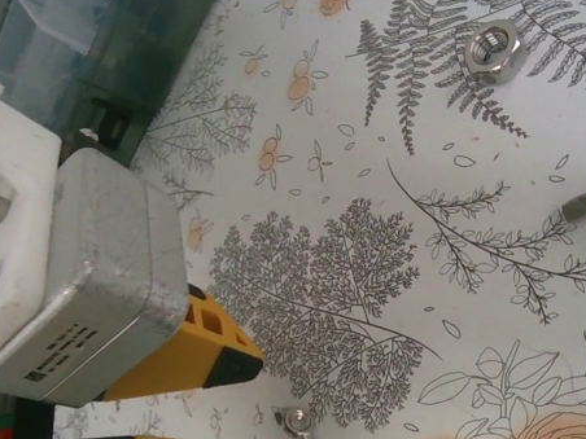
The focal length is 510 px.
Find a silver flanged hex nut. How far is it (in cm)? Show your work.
Pixel: (494, 53)
Endpoints: (481, 27), (508, 80)
Size in pixels = √((508 - 481)² + (80 - 27)²) = 59 px
Actual size ≈ 2.2 cm
Distance = focal length × actual size / size in pixels = 510 × 2.2 / 59 = 19.0 cm
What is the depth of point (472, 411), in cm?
16.6
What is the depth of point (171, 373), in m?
0.194
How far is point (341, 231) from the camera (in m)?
0.211
